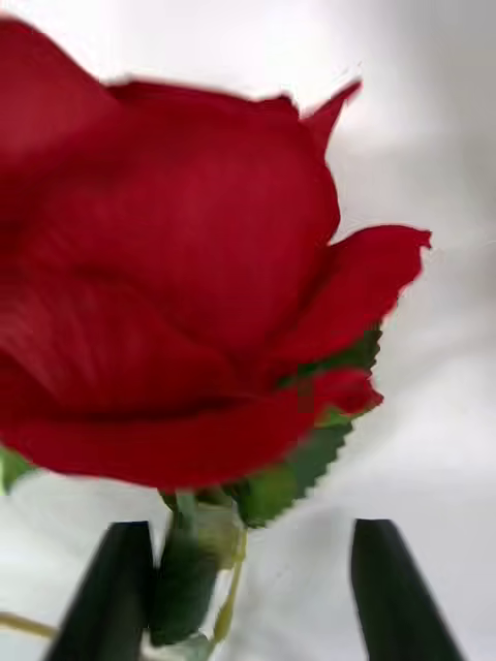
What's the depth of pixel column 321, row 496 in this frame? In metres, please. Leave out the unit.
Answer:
0.119
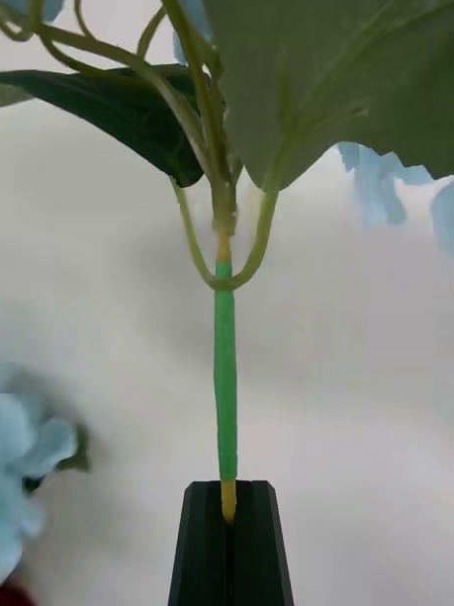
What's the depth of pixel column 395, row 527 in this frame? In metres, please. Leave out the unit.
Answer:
0.200
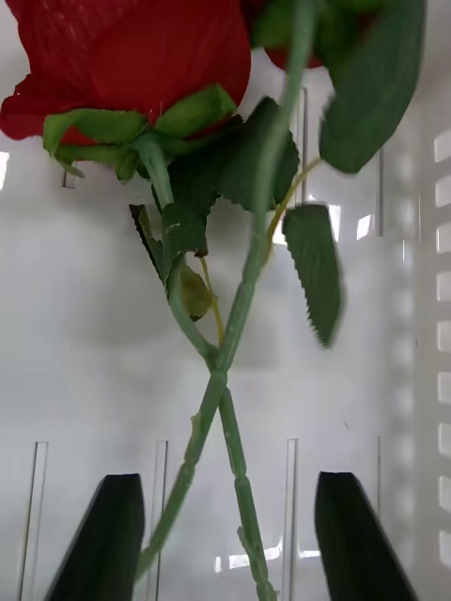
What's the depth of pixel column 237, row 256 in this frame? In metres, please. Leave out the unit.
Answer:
0.178
